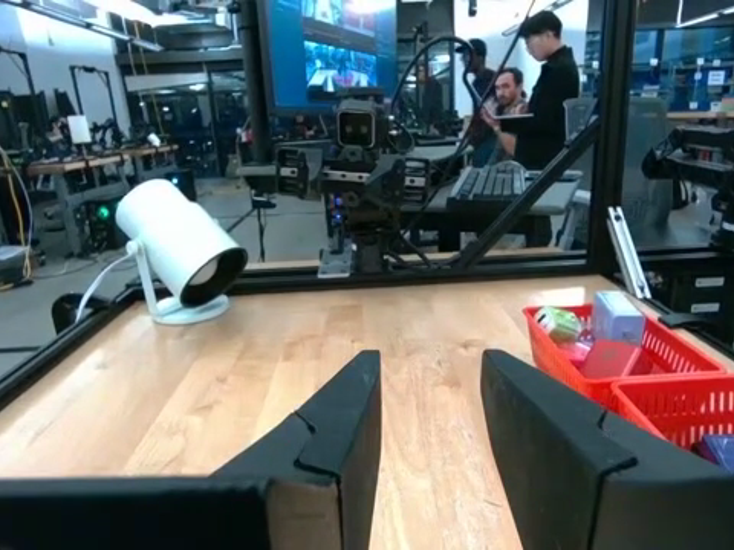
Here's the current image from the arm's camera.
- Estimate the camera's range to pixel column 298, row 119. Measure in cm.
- 119.3 cm
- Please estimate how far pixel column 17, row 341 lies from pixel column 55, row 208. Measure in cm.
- 200.7 cm
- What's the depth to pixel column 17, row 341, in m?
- 2.721 m
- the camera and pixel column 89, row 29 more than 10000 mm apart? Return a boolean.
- false
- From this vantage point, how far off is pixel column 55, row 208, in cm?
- 432.0 cm
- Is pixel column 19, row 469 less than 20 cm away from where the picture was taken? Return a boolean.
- false
